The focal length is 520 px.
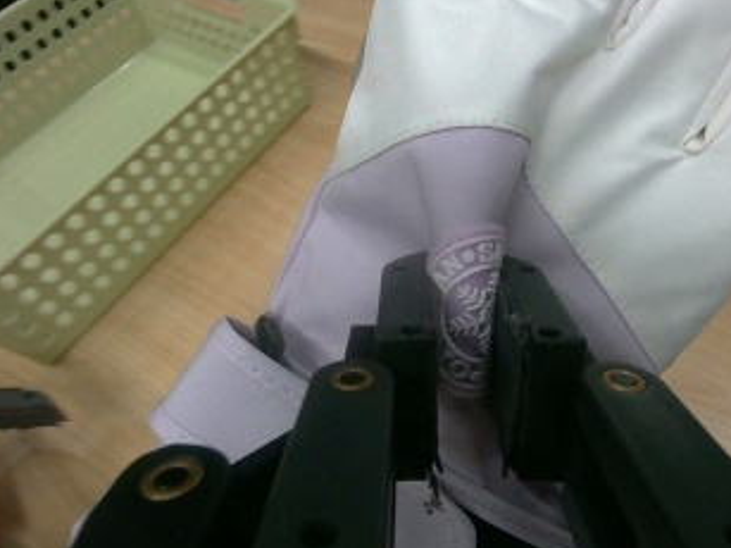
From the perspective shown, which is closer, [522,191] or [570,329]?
[570,329]

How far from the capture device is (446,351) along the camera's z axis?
0.093 metres

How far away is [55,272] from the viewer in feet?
1.005

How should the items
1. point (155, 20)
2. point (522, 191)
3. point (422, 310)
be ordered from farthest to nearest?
point (155, 20) → point (522, 191) → point (422, 310)

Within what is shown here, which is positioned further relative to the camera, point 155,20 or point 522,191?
point 155,20

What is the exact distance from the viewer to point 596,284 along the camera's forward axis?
0.102m

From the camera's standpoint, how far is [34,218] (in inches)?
16.01

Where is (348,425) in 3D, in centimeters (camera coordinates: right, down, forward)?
(-0.2, 1.8, 6.1)

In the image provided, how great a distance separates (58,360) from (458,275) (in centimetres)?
32.4

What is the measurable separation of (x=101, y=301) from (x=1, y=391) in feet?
0.341

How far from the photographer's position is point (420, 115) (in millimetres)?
97

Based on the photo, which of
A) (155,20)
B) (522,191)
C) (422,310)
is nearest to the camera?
(422,310)

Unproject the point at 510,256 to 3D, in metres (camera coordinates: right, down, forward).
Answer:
(0.031, -0.004, 0.106)

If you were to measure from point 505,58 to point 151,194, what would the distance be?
0.286m

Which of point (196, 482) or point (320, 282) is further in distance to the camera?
point (320, 282)

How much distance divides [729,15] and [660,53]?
1.5cm

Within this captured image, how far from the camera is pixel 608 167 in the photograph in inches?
3.92

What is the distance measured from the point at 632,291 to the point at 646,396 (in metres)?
0.042

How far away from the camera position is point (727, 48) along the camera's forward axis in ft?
0.308

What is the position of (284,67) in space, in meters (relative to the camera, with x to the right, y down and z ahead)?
(-0.057, -0.147, 0.376)

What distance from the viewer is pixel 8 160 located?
0.440 metres

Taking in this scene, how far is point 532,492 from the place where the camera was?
3.35 inches
